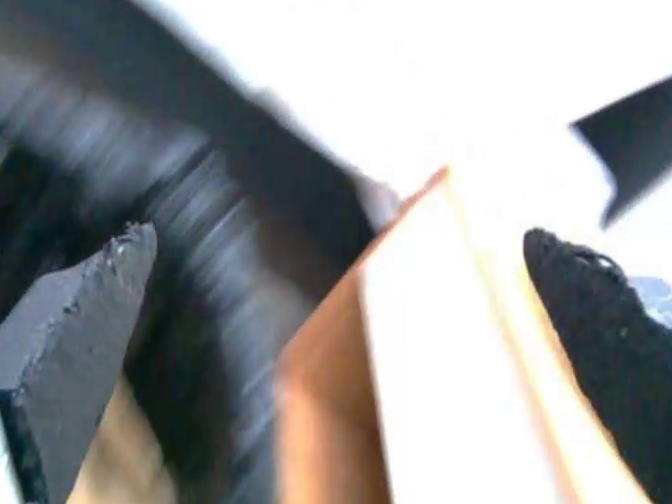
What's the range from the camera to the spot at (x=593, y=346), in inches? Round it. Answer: Approx. 4 inches
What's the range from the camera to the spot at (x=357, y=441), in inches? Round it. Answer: Approx. 28 inches
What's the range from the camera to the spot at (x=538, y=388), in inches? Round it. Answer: Approx. 13 inches
